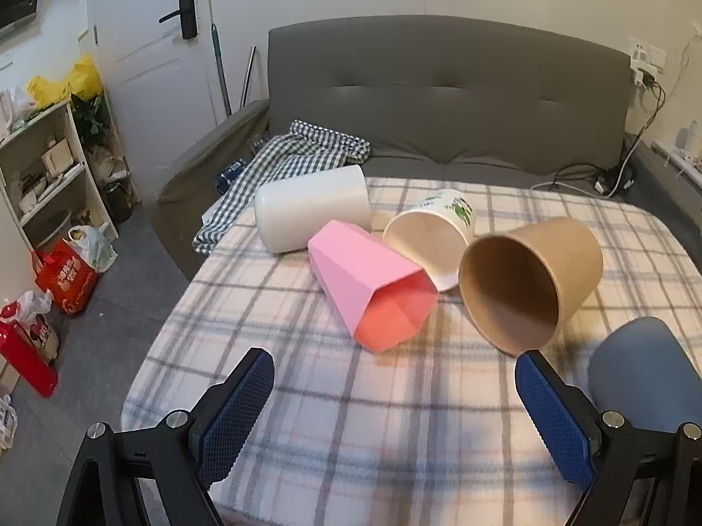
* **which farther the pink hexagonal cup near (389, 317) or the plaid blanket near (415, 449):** The pink hexagonal cup
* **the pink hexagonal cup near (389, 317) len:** 106 mm
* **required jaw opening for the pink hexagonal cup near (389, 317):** 58 mm
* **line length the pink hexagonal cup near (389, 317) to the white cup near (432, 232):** 73 mm
